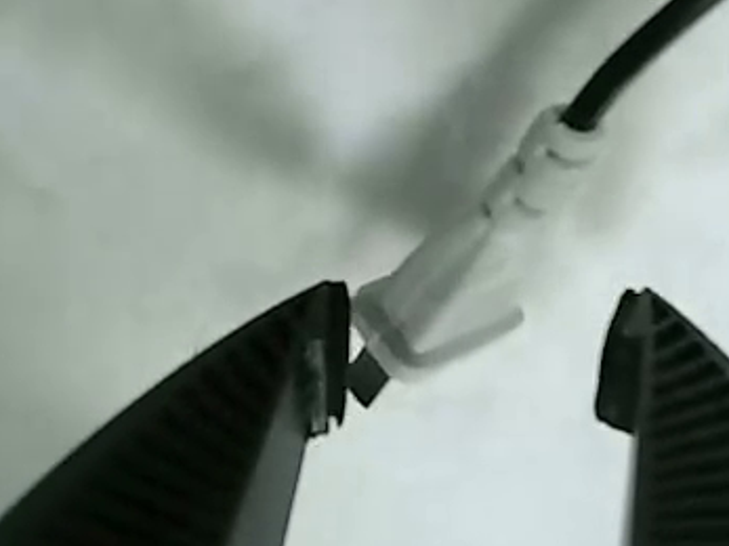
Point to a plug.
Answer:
(444, 292)

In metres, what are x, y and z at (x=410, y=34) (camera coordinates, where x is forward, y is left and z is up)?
(0.114, -0.006, 0.029)

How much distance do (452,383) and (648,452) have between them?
0.205ft

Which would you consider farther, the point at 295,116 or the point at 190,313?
the point at 190,313

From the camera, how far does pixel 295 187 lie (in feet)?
0.436

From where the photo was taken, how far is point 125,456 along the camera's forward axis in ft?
0.323

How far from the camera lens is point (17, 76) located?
0.126m

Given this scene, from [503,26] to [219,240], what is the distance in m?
0.055

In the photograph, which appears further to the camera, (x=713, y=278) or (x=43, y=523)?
(x=713, y=278)

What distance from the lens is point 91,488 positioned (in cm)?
9.5

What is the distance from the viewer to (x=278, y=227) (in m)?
0.138

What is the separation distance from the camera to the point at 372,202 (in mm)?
133

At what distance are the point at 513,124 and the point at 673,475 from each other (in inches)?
1.90

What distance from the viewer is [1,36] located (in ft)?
0.399

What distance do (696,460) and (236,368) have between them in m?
0.051

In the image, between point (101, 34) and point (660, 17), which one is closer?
point (660, 17)

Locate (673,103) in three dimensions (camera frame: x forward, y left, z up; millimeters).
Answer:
(116, -38, 21)

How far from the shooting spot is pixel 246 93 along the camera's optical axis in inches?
4.84
